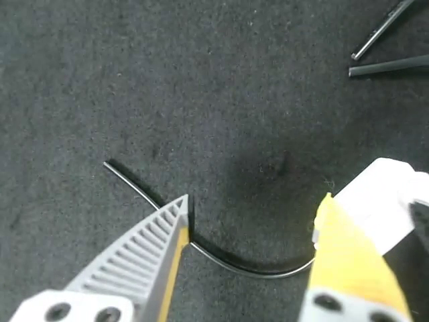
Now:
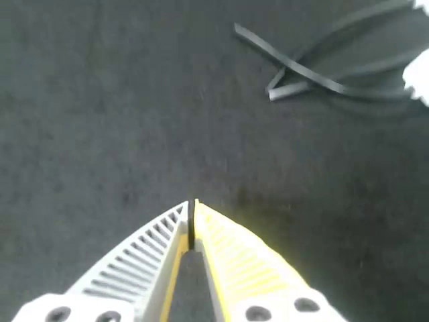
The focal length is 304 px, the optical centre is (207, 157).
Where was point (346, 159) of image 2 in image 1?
[409, 126]
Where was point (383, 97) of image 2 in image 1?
out of view
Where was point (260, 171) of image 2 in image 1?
[308, 130]
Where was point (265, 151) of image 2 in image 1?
[318, 107]
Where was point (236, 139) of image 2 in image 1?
[286, 87]
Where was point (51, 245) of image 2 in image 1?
[75, 189]
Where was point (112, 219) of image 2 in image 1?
[139, 168]
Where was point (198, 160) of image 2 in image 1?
[238, 110]
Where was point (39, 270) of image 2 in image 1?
[64, 212]
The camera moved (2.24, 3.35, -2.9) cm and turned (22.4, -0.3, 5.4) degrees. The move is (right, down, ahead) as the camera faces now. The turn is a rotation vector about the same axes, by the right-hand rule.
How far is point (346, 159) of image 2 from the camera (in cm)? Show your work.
Same point in image 1: (409, 126)
Lens distortion: small
Without the rotation = (409, 126) rotated by (-22.4, 0.3, -5.4) degrees = (418, 227)
Disparity in x = 418 - 346 = 72 px
Pixels from centre = 418 - 207 = 211 px
Depth = (focal length * move right - pixels from centre * move ahead) / disparity = (304 * 2.24 - 211 * (-2.9)) / 72 = (680.96 - (-611.9)) / 72 = 1292.86 / 72 = 18.0 cm
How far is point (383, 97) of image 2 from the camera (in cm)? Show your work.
Same point in image 1: out of view, so can't triangulate
Depth by eye: about 19.1 cm
